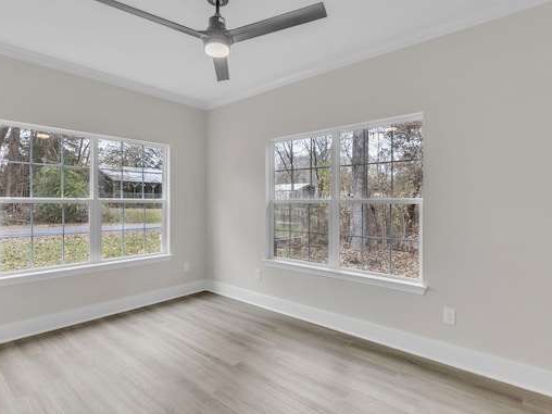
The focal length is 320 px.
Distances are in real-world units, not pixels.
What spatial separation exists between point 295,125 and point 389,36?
128 centimetres

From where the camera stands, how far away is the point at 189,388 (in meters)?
2.24

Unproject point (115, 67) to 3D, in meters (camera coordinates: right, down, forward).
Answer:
(-1.72, -1.50, 3.31)

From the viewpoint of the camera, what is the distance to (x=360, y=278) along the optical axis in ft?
10.2

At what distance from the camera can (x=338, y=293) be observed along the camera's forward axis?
129 inches

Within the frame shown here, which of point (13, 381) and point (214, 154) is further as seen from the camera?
point (214, 154)

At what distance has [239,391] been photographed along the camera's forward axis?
2.22 metres

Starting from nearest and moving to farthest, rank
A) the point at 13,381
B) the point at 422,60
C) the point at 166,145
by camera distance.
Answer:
the point at 13,381 → the point at 422,60 → the point at 166,145

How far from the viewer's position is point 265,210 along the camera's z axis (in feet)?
12.9

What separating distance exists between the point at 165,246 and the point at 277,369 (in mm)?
2406

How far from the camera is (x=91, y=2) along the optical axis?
7.19 feet

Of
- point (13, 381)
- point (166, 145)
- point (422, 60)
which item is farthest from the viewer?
point (166, 145)

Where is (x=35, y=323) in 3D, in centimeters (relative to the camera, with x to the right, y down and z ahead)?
(-235, 113, 307)

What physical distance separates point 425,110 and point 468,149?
0.48 m

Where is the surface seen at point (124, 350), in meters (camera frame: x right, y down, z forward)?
(-1.32, 1.25, 2.77)

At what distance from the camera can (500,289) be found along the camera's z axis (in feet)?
7.93

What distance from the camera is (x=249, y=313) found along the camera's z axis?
371cm

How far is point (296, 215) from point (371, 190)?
971 mm

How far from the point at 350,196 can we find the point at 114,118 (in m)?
2.83

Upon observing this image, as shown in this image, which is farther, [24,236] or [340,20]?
[24,236]

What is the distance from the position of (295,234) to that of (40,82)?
309 centimetres

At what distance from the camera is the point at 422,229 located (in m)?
2.79
